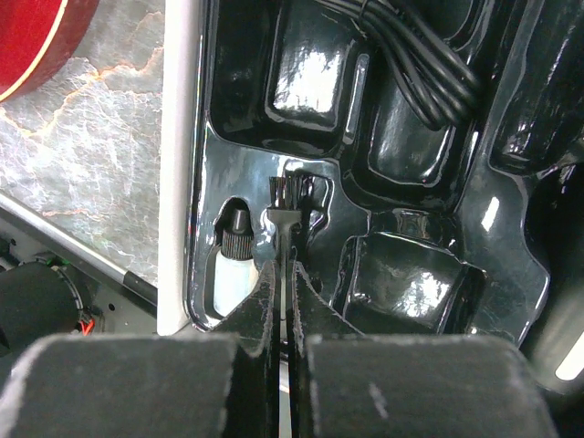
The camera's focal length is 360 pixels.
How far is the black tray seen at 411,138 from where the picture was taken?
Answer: Roughly 0.147 meters.
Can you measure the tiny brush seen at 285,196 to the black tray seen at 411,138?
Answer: Close to 0.058 meters.
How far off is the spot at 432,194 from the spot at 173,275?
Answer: Around 0.118 meters, point to point.
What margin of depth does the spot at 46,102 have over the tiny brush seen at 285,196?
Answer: Roughly 0.098 meters.
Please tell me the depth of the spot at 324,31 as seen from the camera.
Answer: I'd say 0.158 meters.
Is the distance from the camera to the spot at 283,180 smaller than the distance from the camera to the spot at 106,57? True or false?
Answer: True.
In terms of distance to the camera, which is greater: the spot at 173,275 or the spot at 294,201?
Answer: The spot at 173,275 is farther.
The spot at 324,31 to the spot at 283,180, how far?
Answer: Roughly 0.073 meters in a straight line.
